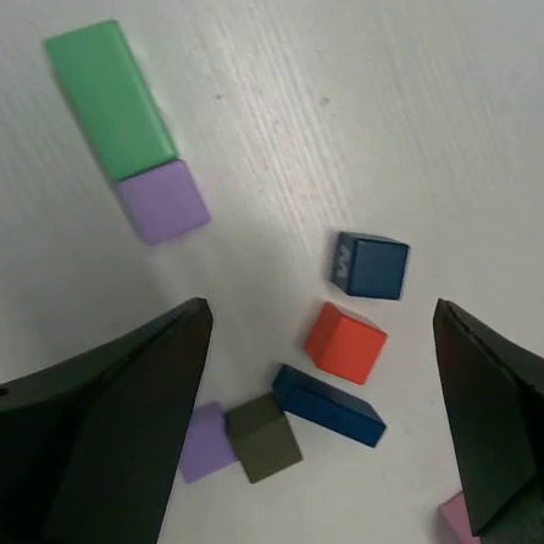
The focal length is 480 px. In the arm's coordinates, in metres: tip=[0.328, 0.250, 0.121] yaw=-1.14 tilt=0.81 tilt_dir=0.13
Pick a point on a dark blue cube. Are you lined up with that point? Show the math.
Dark blue cube: pixel (370, 262)
Going straight down, the gripper lands at: (268, 264)
Error right in the image ≈ 0.046 m
Error up in the image ≈ 0.003 m
Image right, in the arm's axes = (cos(yaw), sin(yaw)) = (cos(-1.14), sin(-1.14)) = (0.418, -0.909)
Image up, in the arm's axes = (-sin(yaw), cos(yaw)) = (0.909, 0.418)
Move = error right × image right + error up × image up = 0.046 × (0.418, -0.909) + 0.003 × (0.909, 0.418) = (0.022, -0.041) m
New position = tip + move = (0.328, 0.250) + (0.022, -0.041) = (0.350, 0.209) m
Distance to move = √(0.022² + (-0.041)²) = 0.047 m
Lined up (within 0.02 m)? 0.047 ≥ 0.02, so no
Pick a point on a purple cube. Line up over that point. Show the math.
Purple cube: pixel (161, 196)
Going straight down, the gripper lands at: (268, 264)
Error right in the image ≈ -0.050 m
Error up in the image ≈ 0.035 m
Image right, in the arm's axes = (cos(yaw), sin(yaw)) = (cos(-1.14), sin(-1.14)) = (0.418, -0.909)
Image up, in the arm's axes = (-sin(yaw), cos(yaw)) = (0.909, 0.418)
Move = error right × image right + error up × image up = -0.050 × (0.418, -0.909) + 0.035 × (0.909, 0.418) = (0.011, 0.060) m
New position = tip + move = (0.328, 0.250) + (0.011, 0.060) = (0.339, 0.310) m
Distance to move = √(0.011² + 0.060²) = 0.061 m
Lined up already (within 0.02 m)? 0.061 ≥ 0.02, so no
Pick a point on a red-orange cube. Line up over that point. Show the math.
Red-orange cube: pixel (345, 343)
Going straight down, the gripper lands at: (268, 264)
Error right in the image ≈ 0.034 m
Error up in the image ≈ -0.036 m
Image right, in the arm's axes = (cos(yaw), sin(yaw)) = (cos(-1.14), sin(-1.14)) = (0.418, -0.909)
Image up, in the arm's axes = (-sin(yaw), cos(yaw)) = (0.909, 0.418)
Move = error right × image right + error up × image up = 0.034 × (0.418, -0.909) + (-0.036) × (0.909, 0.418) = (-0.019, -0.046) m
New position = tip + move = (0.328, 0.250) + (-0.019, -0.046) = (0.309, 0.204) m
Distance to move = √((-0.019)² + (-0.046)²) = 0.050 m
Lined up already (within 0.02 m)? 0.050 ≥ 0.02, so no
